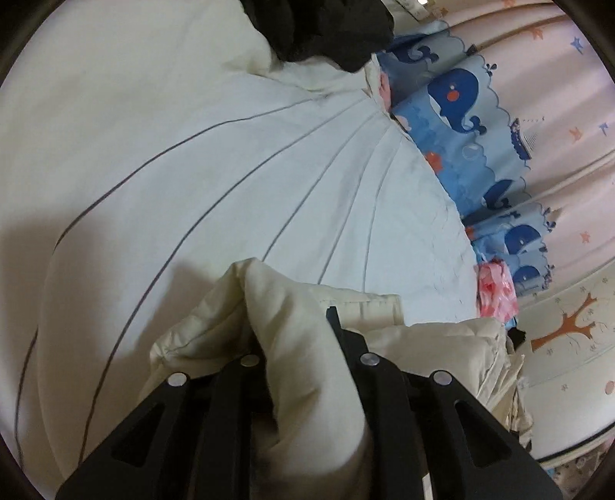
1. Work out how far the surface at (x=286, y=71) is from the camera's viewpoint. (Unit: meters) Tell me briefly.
Close to 0.333 m.
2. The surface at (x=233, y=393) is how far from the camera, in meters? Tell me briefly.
About 0.061 m.
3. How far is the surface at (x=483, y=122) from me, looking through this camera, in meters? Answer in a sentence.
It's 0.614 m away.
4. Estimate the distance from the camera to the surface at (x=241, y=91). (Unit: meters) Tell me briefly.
Maybe 0.218 m.
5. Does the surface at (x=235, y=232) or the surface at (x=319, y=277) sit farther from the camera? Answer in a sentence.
I think the surface at (x=319, y=277).
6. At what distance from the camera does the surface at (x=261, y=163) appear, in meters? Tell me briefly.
0.212 m.
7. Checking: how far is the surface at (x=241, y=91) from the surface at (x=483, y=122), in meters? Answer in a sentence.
The distance is about 0.921 m.
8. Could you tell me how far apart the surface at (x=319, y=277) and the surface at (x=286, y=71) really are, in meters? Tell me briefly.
Somewhere around 0.382 m.
